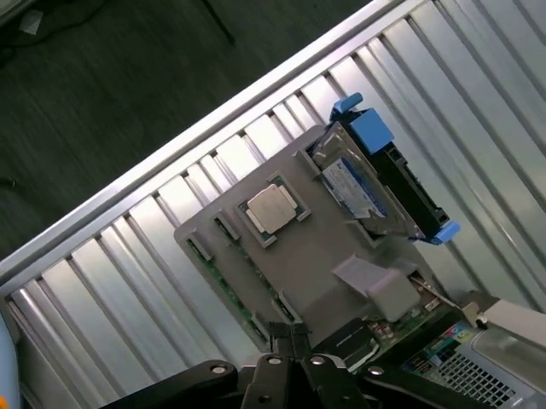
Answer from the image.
How much distance separates the camera from the ram stick near (223, 283)? Roughly is fine. Reply in plain English.
Answer:
The ram stick near (223, 283) appears at a camera distance of 36 cm.
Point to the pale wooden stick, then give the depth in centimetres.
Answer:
The camera can't see the pale wooden stick from here.
